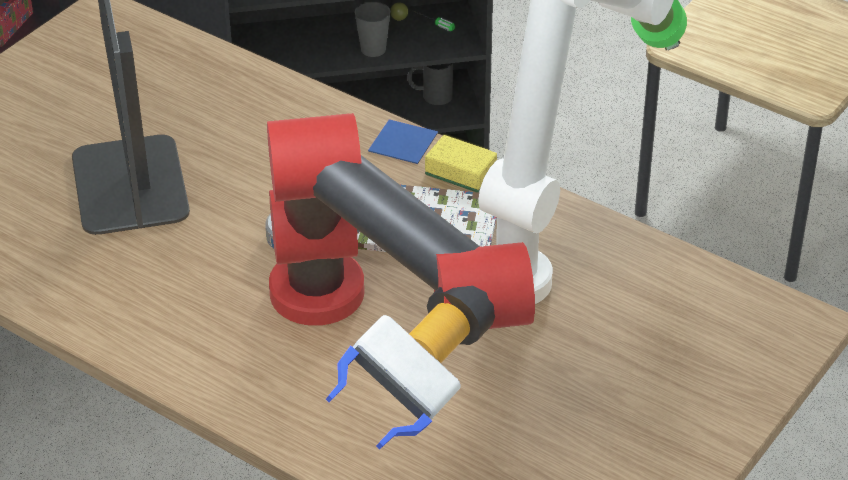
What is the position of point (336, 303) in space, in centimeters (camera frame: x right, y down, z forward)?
(-12.9, 9.4, 282.9)

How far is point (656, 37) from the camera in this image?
297.8 centimetres

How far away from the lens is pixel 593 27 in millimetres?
4928

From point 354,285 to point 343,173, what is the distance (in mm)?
347

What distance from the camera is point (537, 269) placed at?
9.456 feet

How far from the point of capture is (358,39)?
4223 mm

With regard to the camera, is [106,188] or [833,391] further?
[833,391]

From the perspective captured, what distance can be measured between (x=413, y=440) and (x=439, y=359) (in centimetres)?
28.5

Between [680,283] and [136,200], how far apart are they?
2.707 feet

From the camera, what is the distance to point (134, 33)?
11.147 ft

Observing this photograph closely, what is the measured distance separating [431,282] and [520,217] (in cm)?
28.5

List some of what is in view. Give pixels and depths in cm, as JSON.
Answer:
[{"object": "monitor", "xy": [108, 161], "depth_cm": 311.6}]

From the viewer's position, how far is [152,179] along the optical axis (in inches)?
121.31

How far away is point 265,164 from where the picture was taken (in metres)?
3.124

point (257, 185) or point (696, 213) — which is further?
point (696, 213)

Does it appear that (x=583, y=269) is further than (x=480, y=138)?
No

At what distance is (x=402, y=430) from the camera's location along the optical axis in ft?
7.739

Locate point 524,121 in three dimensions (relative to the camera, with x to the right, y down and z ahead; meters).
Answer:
(0.141, -0.167, 2.701)
